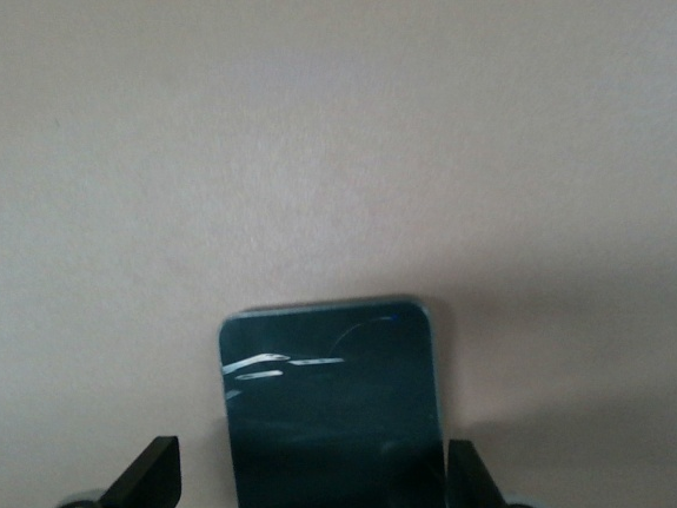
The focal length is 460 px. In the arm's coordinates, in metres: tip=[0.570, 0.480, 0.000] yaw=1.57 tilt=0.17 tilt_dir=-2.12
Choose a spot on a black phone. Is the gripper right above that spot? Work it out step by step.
Black phone: at (332, 423)
Where the gripper would land: (317, 450)
Gap right in the image ≈ 0.006 m
Gap up in the image ≈ 0.011 m
Image right, in the arm's axes = (cos(yaw), sin(yaw)) = (cos(1.57), sin(1.57)) = (0.001, 1.000)
Image up, in the arm's axes = (-sin(yaw), cos(yaw)) = (-1.000, 0.001)
Move = gap right × image right + gap up × image up = 0.006 × (0.001, 1.000) + 0.011 × (-1.000, 0.001) = (-0.011, 0.006) m
Target = tip + move = (0.570, 0.480) + (-0.011, 0.006) = (0.559, 0.486) m
Distance to move = √((-0.011)² + 0.006²) = 0.013 m
Lined up (within 0.02 m)? 0.013 < 0.02, so yes
